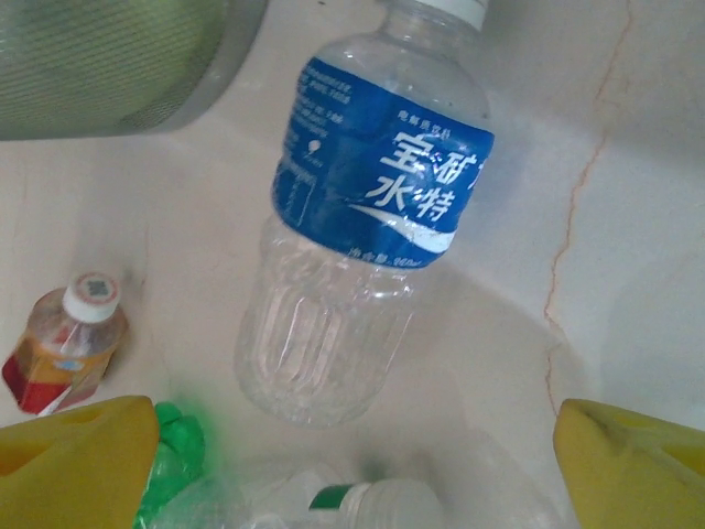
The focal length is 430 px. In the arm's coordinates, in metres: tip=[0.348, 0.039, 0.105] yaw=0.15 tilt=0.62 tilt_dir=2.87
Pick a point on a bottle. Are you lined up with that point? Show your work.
Bottle: pixel (388, 143)
Spot straight below the gripper: (482, 308)
Offset right in the picture: about -0.010 m
Offset up in the picture: about 0.059 m
Picture right, in the arm's axes = (cos(yaw), sin(yaw)) = (cos(0.15), sin(0.15)) = (0.989, 0.149)
Picture up, in the arm's axes = (-sin(yaw), cos(yaw)) = (-0.149, 0.989)
Move = offset right * picture right + offset up * picture up = -0.010 * (0.989, 0.149) + 0.059 * (-0.149, 0.989) = (-0.019, 0.057) m
New position = tip + move = (0.348, 0.039) + (-0.019, 0.057) = (0.329, 0.096) m
Distance to move = sqrt((-0.019)^2 + 0.057^2) = 0.060 m
Lined up (within 0.02 m)? 0.060 >= 0.02, so no
